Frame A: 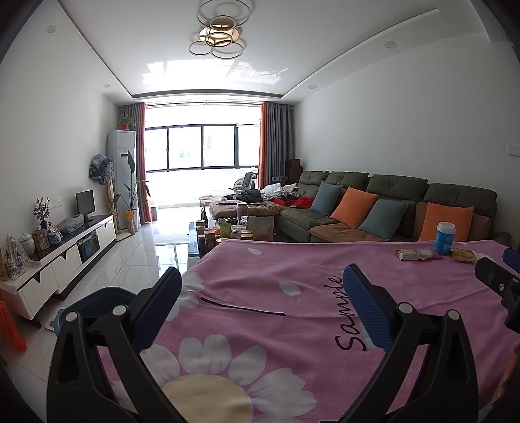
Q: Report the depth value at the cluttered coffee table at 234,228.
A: 120 centimeters
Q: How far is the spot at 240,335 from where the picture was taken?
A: 18 centimeters
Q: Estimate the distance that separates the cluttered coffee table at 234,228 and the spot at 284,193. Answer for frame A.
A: 175 centimeters
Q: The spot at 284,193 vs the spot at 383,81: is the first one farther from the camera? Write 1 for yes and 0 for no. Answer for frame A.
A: 1
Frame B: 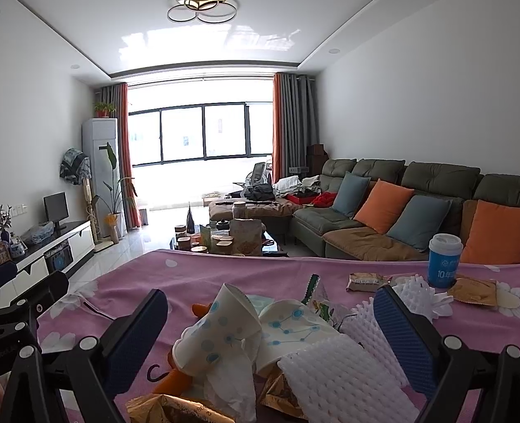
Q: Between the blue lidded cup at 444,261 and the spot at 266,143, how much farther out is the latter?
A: 453 centimeters
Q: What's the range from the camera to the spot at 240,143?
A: 478 centimeters
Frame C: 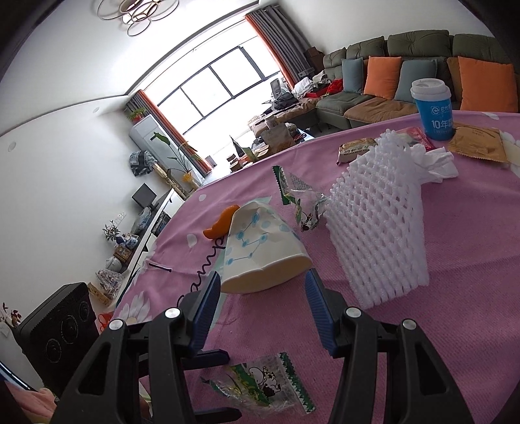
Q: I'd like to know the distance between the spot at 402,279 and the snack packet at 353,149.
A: 19 centimeters
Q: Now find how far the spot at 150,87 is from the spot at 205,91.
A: 141 centimeters
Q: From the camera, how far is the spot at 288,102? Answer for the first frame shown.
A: 346 centimeters
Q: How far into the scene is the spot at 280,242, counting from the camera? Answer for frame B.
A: 246 centimeters
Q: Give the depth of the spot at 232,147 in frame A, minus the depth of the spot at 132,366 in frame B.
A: 460 centimeters
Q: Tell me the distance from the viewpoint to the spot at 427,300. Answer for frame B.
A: 19 centimeters
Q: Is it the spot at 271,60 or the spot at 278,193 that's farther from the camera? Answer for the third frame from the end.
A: The spot at 278,193
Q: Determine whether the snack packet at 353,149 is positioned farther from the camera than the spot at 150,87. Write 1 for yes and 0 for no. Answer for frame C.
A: 0
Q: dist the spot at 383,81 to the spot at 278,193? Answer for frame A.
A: 208 centimeters
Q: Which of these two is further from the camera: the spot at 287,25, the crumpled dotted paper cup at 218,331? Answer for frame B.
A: The spot at 287,25
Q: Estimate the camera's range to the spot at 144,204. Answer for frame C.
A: 235 centimeters
